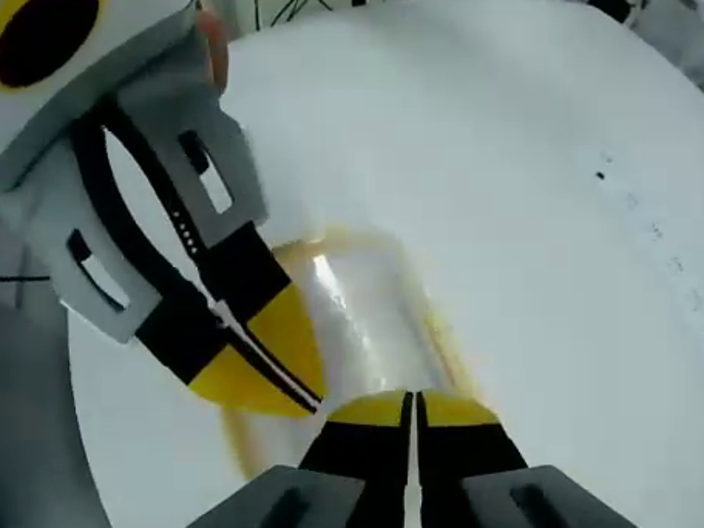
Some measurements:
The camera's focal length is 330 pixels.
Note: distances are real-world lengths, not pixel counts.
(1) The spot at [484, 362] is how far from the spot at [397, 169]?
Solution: The Euclidean distance from the spot at [397, 169] to the spot at [484, 362] measures 0.179m.
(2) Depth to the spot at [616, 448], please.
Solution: The spot at [616, 448] is at a depth of 0.155m.
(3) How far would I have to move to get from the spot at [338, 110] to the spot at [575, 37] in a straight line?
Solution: Going straight from the spot at [338, 110] to the spot at [575, 37] covers 0.512m.
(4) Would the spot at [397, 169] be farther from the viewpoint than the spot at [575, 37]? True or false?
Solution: False.
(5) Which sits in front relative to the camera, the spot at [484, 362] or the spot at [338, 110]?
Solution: Of the two, the spot at [484, 362] and the spot at [338, 110], the one nearest the camera is the spot at [484, 362].
